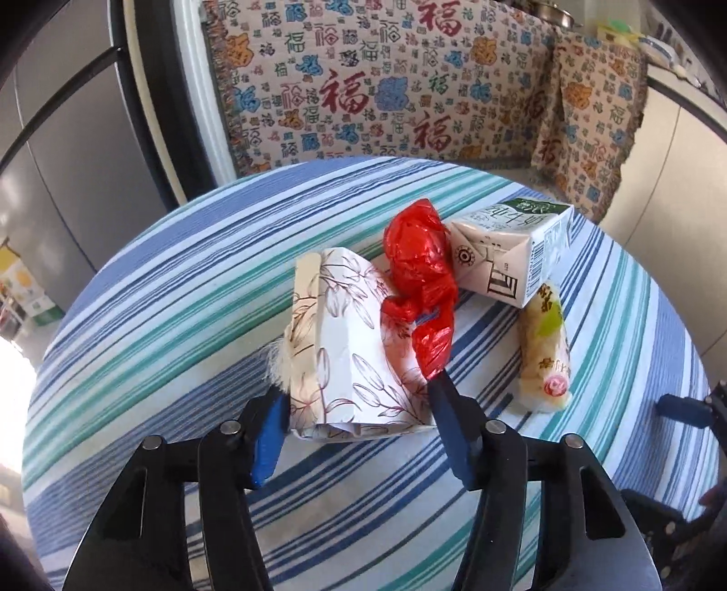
**Question:** If I'm looking through this camera, how far away is pixel (189,498)? Answer in a sentence.
**Answer:** That's 8.9 cm.

**Question:** At what distance from the camera does pixel (533,360) appear? Tell me briefly.
**Answer:** 11.1 cm, roughly.

**Question:** Give the 3D distance separating pixel (228,370) and pixel (189,498). Tell me briefly.
**Answer:** Straight line: 7.4 cm.

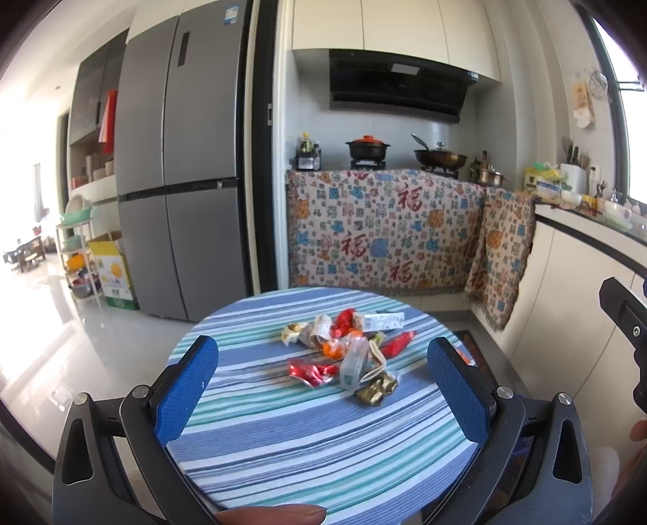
**Question:** If I'm looking through this camera, how far away is pixel (359,200)? Answer in a sentence.
**Answer:** That's 101.7 cm.

**Question:** At what distance from the camera does pixel (446,98) appear? Tell me briefly.
**Answer:** 112.7 cm, roughly.

**Question:** Give the 3D distance separating pixel (476,345) and pixel (359,200). Tell me briefly.
**Answer:** Straight line: 96.0 cm.

